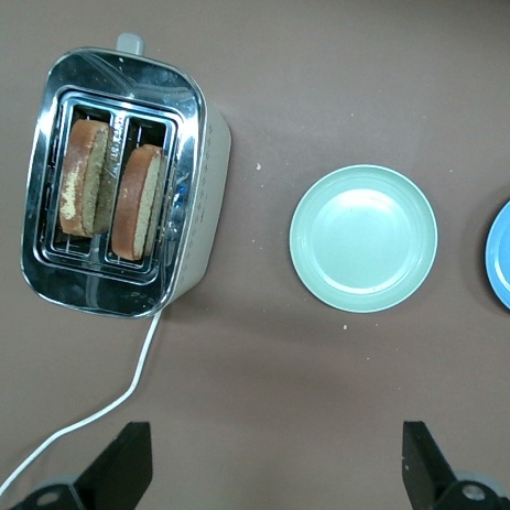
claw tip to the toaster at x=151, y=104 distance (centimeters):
33.8
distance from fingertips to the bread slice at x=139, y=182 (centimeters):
27.1
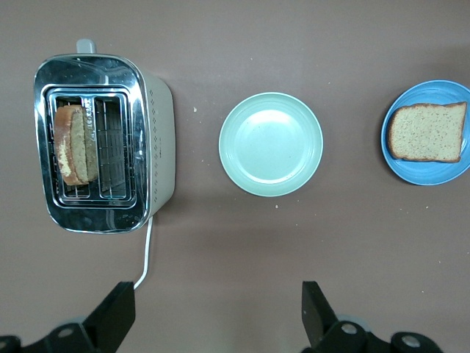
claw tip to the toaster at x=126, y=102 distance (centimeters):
30.3
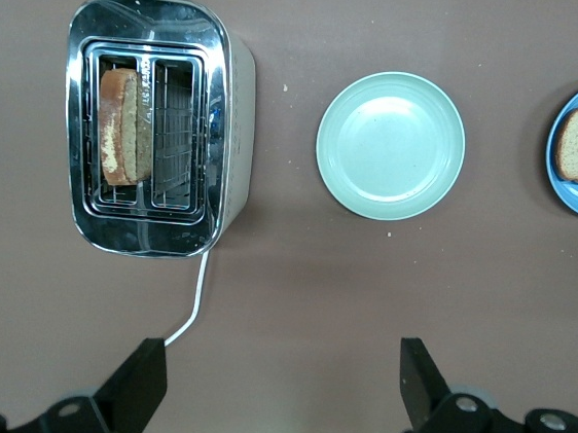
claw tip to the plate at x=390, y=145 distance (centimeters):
42.5
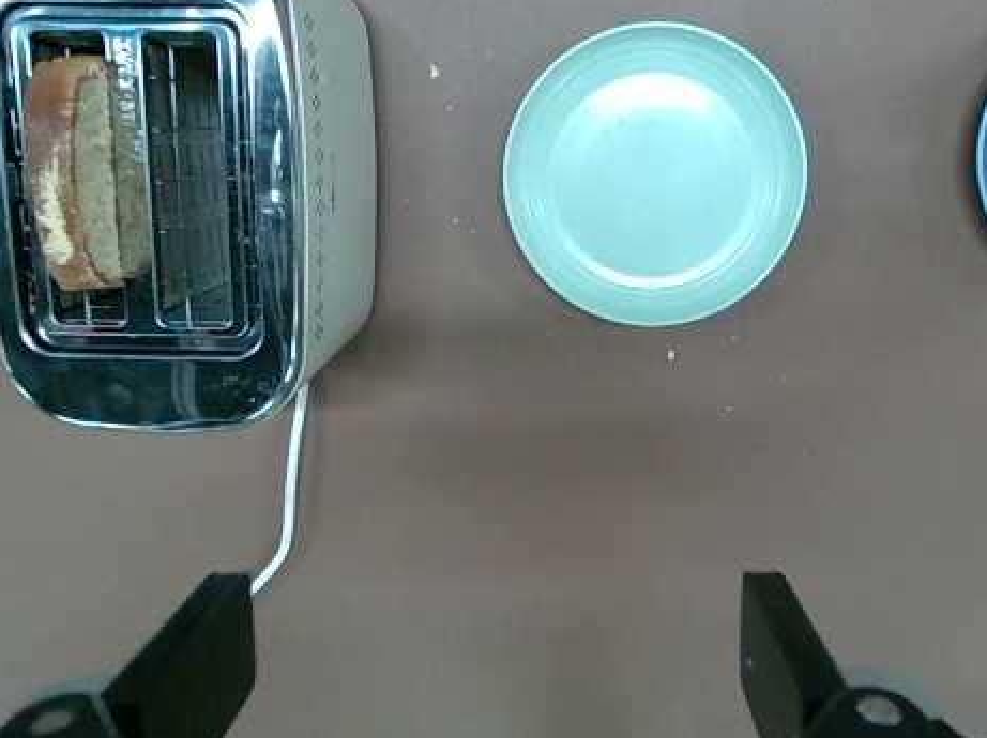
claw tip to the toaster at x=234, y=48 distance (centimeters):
30.2
